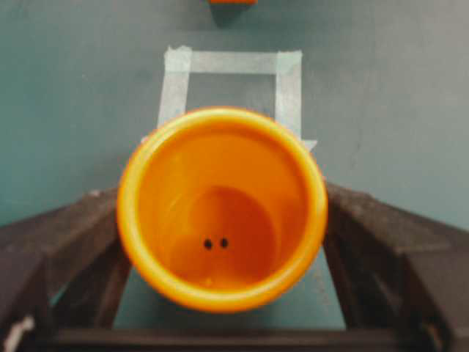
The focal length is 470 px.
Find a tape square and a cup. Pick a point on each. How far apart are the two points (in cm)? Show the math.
Tape square: pixel (228, 61), depth ~ 20.7 cm
Cup: pixel (222, 210), depth ~ 15.6 cm
Difference across the image ~ 6.2 cm
Depth difference = 20.7 - 15.6 = 5.1 cm
Distance = sqrt(difference across the image**2 + depth difference**2) = sqrt(6.2**2 + 5.1**2) = 8.0 cm
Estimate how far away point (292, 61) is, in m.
0.206
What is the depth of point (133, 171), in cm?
12.3
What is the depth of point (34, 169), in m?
0.185
